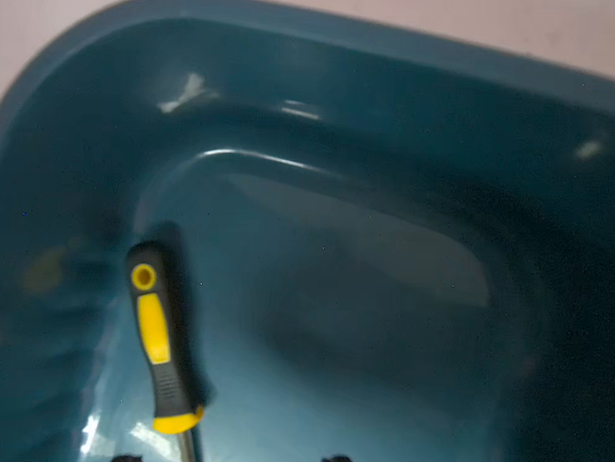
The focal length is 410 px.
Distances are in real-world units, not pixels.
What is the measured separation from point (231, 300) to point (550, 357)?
101mm

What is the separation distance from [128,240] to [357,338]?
0.288 ft

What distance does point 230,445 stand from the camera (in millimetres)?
141

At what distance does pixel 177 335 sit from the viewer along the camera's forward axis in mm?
140

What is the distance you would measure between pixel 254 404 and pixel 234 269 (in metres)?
0.045

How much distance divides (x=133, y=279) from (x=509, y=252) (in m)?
0.123

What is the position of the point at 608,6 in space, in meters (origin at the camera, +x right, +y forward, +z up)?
(0.088, 0.143, 0.062)

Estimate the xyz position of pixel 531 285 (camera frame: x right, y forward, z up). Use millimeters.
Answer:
(68, 141, -16)

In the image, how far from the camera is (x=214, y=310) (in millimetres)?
143

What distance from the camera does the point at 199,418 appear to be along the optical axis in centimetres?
13.8

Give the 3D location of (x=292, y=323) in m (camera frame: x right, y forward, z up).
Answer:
(-0.006, 0.142, -0.030)

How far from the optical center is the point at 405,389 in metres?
0.140

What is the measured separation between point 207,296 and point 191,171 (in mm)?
42

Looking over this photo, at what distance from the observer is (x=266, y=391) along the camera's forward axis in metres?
0.142

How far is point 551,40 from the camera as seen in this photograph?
0.143m

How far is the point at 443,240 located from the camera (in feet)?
0.466

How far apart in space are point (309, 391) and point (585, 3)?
141 mm

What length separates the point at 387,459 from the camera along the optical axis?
0.457 ft
